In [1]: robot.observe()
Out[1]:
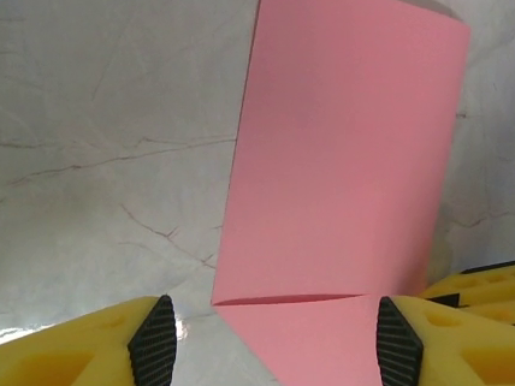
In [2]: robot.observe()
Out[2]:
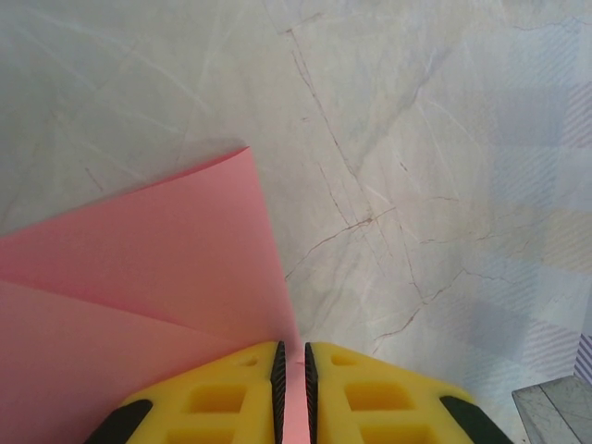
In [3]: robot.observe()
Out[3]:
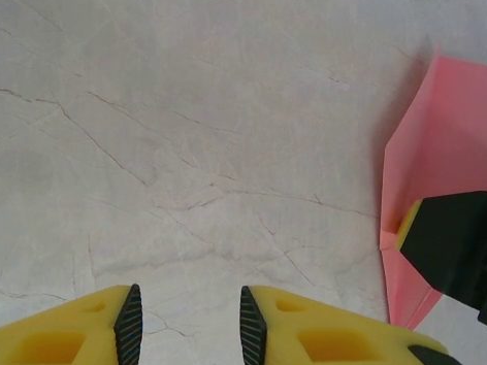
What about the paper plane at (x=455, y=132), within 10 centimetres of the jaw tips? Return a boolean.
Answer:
False
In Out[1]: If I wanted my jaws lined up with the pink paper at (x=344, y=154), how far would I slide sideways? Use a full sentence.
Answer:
I need to move sideways to line up with the pink paper at (x=344, y=154), and the move is 2.4 centimetres right.
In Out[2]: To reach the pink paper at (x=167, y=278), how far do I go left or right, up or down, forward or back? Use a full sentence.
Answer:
In gripper coordinates, the offset from the fingertips to the pink paper at (x=167, y=278) is 2.5 centimetres left, 3.2 centimetres up and 0.9 centimetres back.
